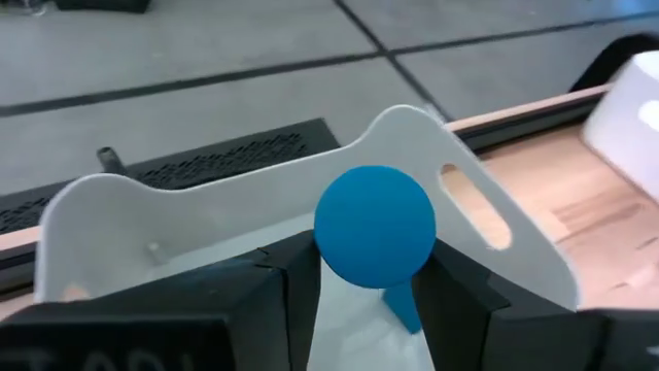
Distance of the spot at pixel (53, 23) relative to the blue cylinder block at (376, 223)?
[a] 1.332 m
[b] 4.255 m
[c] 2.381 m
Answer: c
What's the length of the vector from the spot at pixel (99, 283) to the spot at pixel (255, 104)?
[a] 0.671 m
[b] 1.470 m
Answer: b
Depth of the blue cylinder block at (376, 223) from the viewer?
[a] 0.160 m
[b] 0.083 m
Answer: b
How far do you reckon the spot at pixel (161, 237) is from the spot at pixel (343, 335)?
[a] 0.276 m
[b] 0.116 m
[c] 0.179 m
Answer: b
